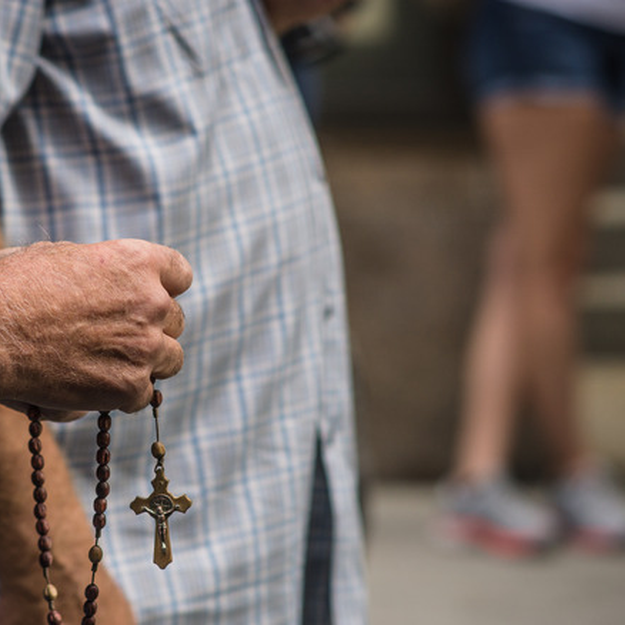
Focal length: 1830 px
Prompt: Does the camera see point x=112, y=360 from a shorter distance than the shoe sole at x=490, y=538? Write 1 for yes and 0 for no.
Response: 1

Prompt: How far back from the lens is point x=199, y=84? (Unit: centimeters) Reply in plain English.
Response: The z-distance from the camera to point x=199, y=84 is 163.1 cm.

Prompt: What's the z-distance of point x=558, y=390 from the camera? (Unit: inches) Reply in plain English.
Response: Seen from the camera, point x=558, y=390 lies at a depth of 122.1 in.

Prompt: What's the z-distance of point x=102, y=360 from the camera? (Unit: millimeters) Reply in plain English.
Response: In camera coordinates, point x=102, y=360 has a depth of 1296 mm.

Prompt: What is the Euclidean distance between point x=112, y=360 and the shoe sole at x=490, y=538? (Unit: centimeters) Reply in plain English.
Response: In the real scene, point x=112, y=360 and the shoe sole at x=490, y=538 are separated by 192.8 cm, point to point.

